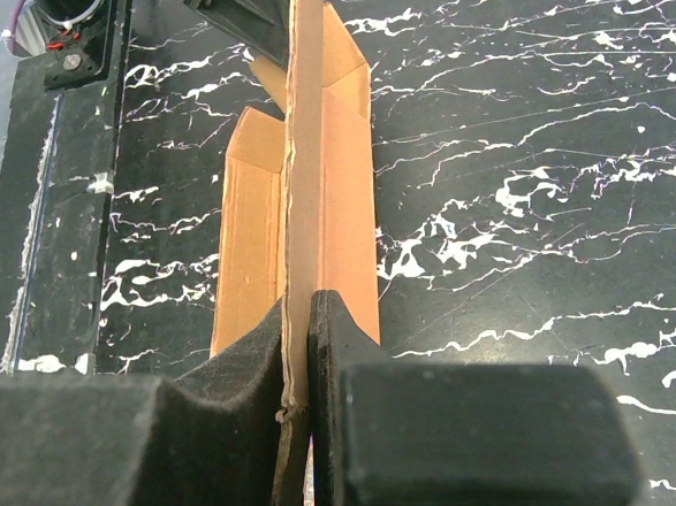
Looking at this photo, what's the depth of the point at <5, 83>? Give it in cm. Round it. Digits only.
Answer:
47
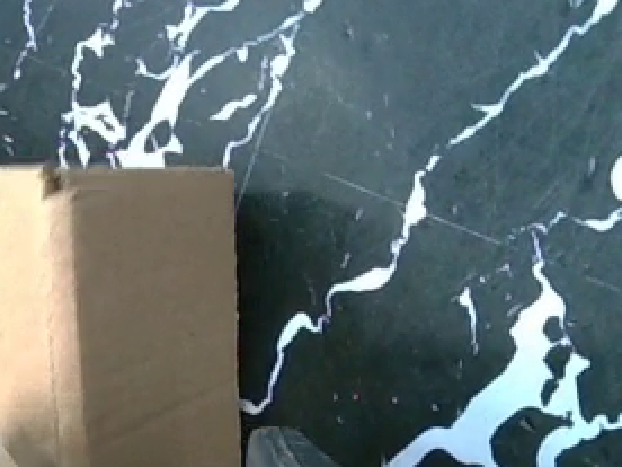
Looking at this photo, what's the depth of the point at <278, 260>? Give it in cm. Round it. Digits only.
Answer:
19
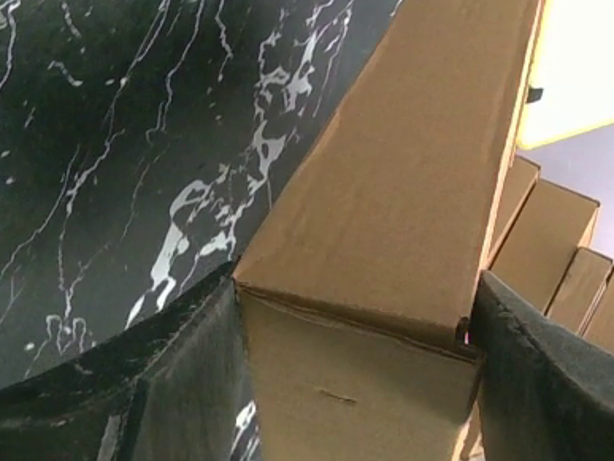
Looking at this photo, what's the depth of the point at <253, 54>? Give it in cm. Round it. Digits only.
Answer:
26
